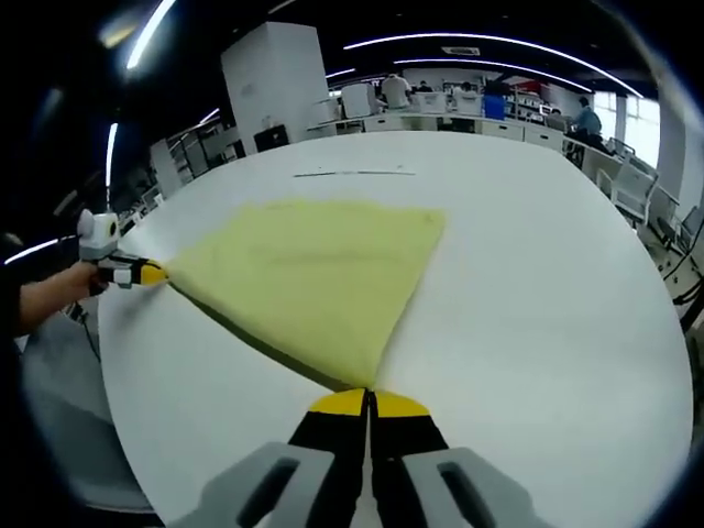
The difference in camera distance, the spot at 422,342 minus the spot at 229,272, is -3.7 inches.
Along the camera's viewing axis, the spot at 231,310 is 7.5 inches out.
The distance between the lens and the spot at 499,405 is 4.0 inches.
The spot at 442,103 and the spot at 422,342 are 92.1 inches apart.
